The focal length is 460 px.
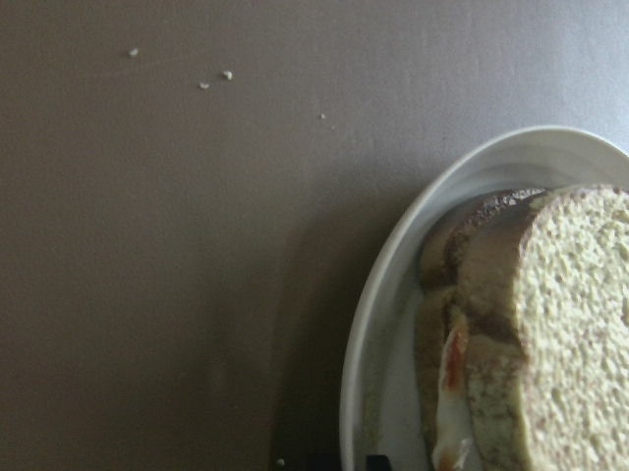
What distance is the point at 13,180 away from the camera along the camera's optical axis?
12.0 cm

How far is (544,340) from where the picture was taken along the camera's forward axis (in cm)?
13.1

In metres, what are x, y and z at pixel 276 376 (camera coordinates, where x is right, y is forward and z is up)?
(-0.013, 0.150, -0.045)

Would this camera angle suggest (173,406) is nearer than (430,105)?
Yes

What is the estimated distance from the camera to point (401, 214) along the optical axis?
0.175 meters

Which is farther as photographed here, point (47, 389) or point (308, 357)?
point (308, 357)

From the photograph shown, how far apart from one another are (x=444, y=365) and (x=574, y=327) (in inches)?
1.59

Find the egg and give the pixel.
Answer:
(450, 387)

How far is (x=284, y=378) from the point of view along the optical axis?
0.497 feet

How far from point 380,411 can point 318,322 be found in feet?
0.127

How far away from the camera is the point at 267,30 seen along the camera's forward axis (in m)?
0.154

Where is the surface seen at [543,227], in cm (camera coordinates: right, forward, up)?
(6.9, 13.8, 0.3)

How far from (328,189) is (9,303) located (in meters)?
0.101

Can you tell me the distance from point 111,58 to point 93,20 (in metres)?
0.011

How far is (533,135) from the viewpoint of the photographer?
0.191m

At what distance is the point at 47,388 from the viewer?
12.2cm

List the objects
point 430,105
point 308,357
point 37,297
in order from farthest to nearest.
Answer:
point 430,105 → point 308,357 → point 37,297

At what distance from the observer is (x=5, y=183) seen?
0.119 meters
